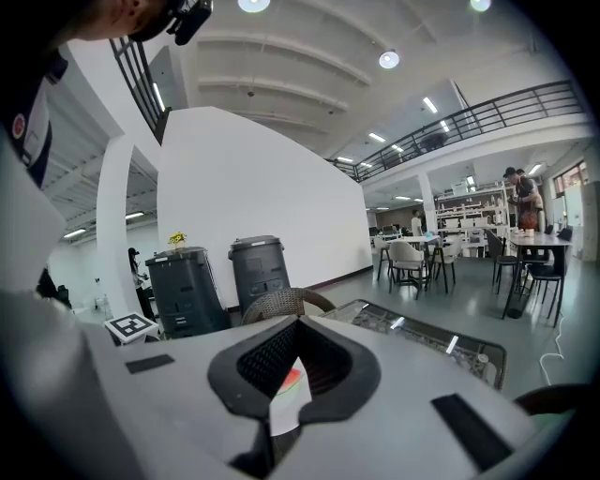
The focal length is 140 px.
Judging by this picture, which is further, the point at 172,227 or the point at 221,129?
the point at 221,129

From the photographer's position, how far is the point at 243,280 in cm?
126.6

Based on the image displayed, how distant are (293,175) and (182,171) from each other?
5.396 feet

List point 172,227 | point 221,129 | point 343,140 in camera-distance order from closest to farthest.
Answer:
point 172,227, point 221,129, point 343,140

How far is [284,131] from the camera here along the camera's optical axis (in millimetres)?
4592

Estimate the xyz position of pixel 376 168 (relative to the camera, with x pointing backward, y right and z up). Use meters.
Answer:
(-4.187, 2.615, 2.660)

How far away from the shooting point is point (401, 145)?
120.87 inches

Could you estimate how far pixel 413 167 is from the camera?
2.793 metres

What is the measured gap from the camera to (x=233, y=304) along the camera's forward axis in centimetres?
170.5

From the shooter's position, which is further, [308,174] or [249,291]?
[308,174]

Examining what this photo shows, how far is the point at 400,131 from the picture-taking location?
12.979ft

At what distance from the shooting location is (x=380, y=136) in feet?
14.532

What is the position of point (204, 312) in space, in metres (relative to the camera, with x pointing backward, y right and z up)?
(-1.047, -0.851, -0.600)

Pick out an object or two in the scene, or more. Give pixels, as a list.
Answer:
- plate (284, 409)

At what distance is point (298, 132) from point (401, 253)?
18.795 feet

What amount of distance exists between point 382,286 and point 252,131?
10.485 ft

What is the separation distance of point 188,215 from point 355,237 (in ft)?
9.168

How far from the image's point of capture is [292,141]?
2151 millimetres
